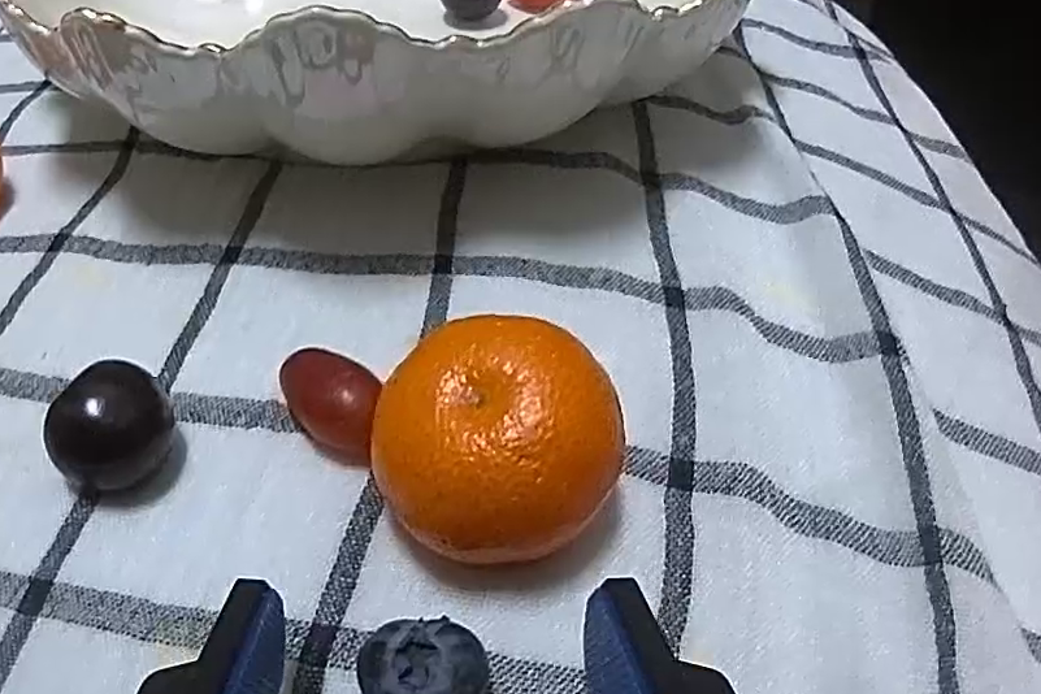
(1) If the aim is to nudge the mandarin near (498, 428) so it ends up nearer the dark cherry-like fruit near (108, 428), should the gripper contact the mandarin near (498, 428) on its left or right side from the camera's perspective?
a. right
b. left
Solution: a. right
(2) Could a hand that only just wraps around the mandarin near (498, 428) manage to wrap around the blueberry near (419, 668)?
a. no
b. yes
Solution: b. yes
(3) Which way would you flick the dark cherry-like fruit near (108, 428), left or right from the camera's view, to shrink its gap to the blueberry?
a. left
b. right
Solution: b. right
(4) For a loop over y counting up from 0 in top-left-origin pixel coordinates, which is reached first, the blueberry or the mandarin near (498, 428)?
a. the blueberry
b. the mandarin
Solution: b. the mandarin
